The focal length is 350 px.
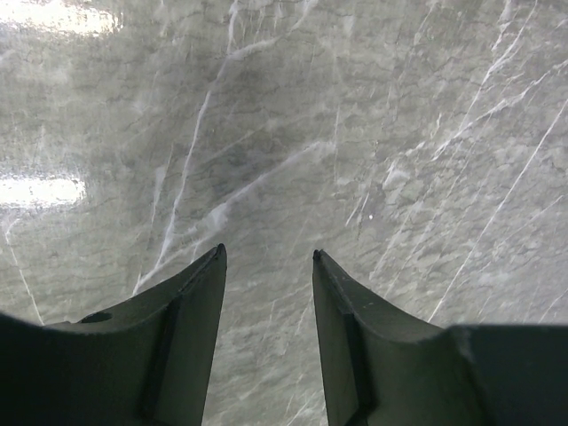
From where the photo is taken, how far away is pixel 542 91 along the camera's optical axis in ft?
0.963

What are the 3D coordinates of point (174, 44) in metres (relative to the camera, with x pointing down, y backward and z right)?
(-0.087, -0.177, -0.056)

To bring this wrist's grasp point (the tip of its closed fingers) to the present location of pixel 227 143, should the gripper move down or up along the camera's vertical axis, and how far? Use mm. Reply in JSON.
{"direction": "up", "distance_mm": 61}

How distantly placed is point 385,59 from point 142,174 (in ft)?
0.554

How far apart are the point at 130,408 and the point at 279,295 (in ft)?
0.673

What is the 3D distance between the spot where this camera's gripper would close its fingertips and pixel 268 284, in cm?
11.5

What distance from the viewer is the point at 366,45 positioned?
21.7cm

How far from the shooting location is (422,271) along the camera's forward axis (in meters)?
0.322

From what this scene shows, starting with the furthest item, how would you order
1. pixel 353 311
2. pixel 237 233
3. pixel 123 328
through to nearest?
pixel 237 233 → pixel 353 311 → pixel 123 328

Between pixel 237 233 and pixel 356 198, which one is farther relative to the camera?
pixel 356 198

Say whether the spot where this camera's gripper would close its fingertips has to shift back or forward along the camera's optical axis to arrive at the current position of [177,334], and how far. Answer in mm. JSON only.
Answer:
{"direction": "back", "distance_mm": 66}

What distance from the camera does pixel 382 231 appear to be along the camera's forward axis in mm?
283

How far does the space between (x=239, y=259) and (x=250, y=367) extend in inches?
4.13

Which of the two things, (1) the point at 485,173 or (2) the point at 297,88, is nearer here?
(2) the point at 297,88

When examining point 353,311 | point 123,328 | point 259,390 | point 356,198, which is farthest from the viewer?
point 259,390

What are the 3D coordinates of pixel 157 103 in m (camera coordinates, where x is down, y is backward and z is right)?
(-0.060, -0.184, -0.067)

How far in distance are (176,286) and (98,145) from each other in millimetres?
121

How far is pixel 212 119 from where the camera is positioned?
0.650ft

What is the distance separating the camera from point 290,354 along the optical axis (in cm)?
29.7

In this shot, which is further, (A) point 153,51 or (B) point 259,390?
(B) point 259,390

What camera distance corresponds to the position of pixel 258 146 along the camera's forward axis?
21.5cm

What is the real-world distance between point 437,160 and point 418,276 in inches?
4.38

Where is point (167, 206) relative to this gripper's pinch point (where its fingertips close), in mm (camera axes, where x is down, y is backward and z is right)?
(-23, -58, -63)

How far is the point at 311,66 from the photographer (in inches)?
8.21

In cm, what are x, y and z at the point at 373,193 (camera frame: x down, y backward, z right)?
(-1.7, -26.4, 6.9)

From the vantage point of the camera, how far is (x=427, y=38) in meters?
0.231

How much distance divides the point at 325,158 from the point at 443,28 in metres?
0.119
